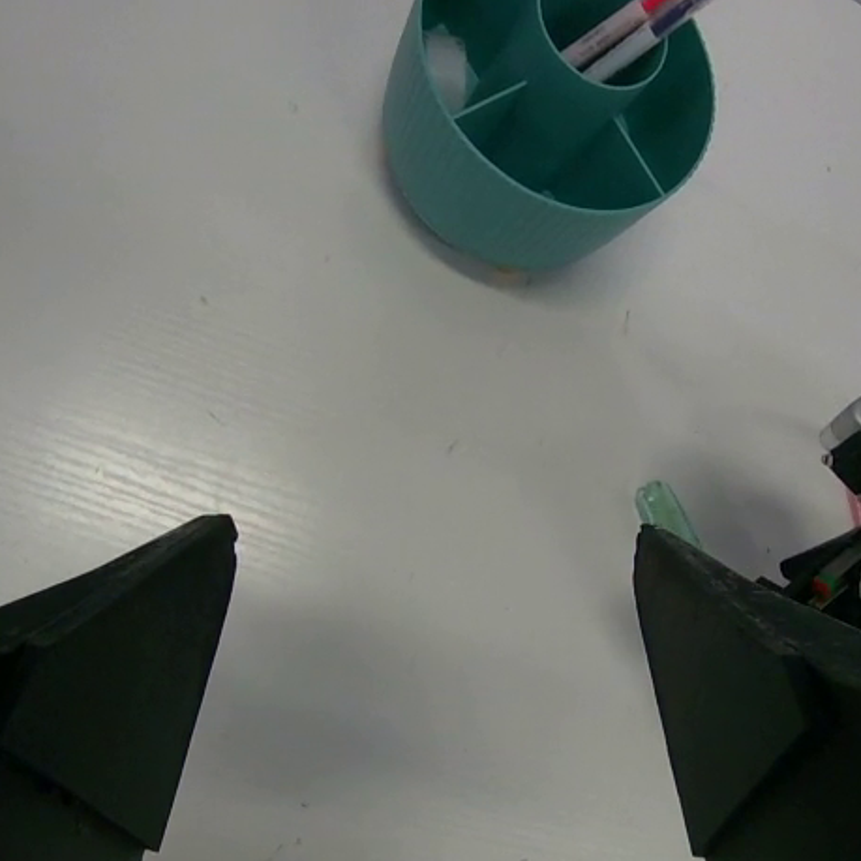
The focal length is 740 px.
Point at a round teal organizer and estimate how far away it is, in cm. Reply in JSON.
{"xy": [554, 158], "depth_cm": 35.4}
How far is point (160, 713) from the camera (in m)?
0.11
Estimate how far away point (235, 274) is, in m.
0.36
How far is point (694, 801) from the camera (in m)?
0.11
